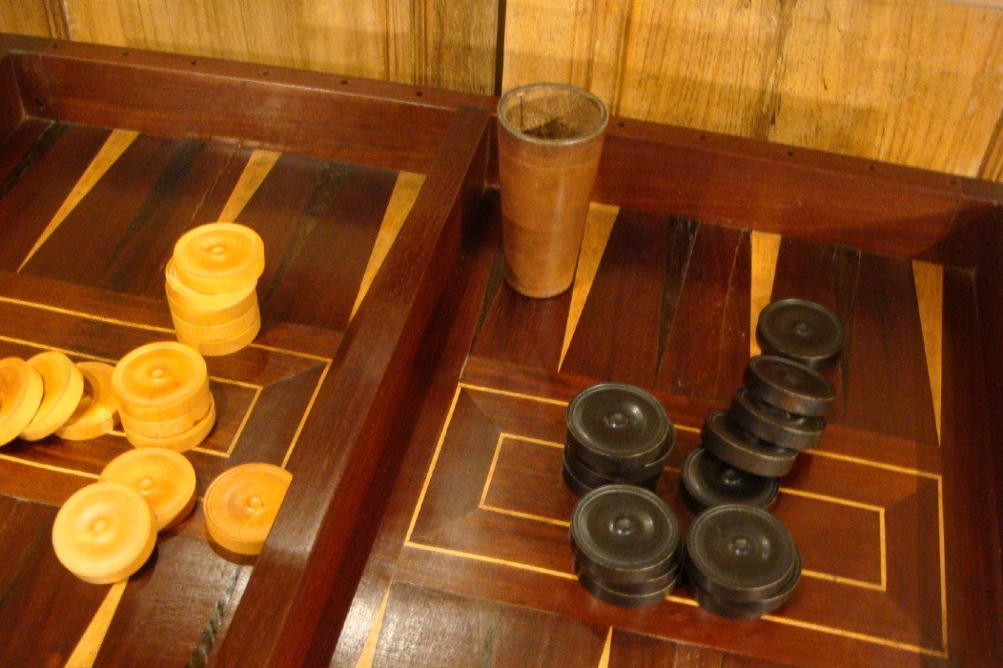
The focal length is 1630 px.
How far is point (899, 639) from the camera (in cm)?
52.8
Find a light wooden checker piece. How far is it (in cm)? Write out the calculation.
Pixel: (104, 532)
Edge pixels: (57, 556), (152, 510)
Size in pixels = sqrt((152 - 57)^2 + (556 - 510)^2) = 106 px
Real size ≈ 3.5 cm
Depth = focal length * real size / size in pixels = 1630 * 3.5 / 106 = 53.8 cm
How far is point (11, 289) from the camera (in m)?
0.64
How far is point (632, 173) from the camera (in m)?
0.65
